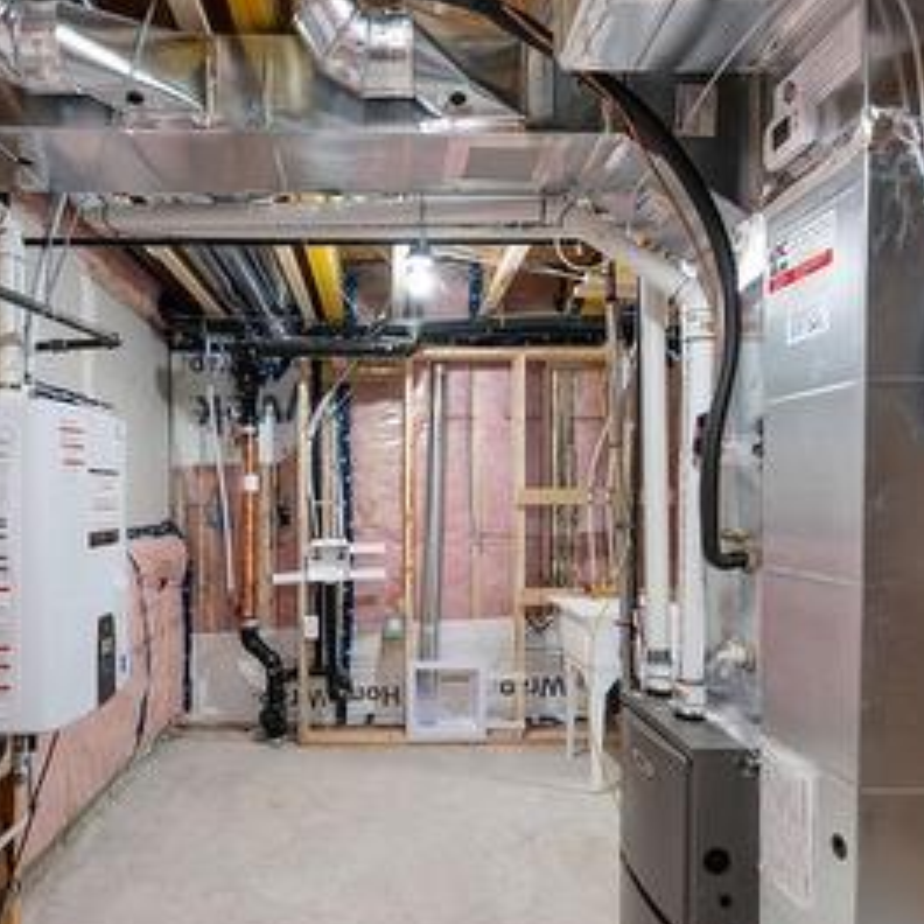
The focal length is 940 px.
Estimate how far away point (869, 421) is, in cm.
125.4
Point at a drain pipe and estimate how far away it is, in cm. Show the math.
Location: (691, 495)
Edge pixels: (691, 712), (698, 285)
Span in the image = sqrt((698 - 691)^2 + (712 - 285)^2) = 427 px
Actual span ≈ 86.8 cm
Depth = focal length * actual span / span in the image = 940 * 86.8 / 427 = 191.1 cm
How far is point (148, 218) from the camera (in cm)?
235.7
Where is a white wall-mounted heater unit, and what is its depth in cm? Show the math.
Location: (26, 561)
Edge pixels: (22, 733), (26, 400)
Span in the image = sqrt((26 - 22)^2 + (733 - 400)^2) = 333 px
Actual span ≈ 63.7 cm
Depth = focal length * actual span / span in the image = 940 * 63.7 / 333 = 179.8 cm
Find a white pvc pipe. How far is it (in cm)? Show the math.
Location: (656, 495)
Edge pixels: (652, 288), (659, 691)
Span in the image = sqrt((659 - 652)^2 + (691 - 288)^2) = 403 px
Actual span ≈ 92.0 cm
Depth = focal length * actual span / span in the image = 940 * 92.0 / 403 = 214.6 cm
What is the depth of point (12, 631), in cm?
179.5
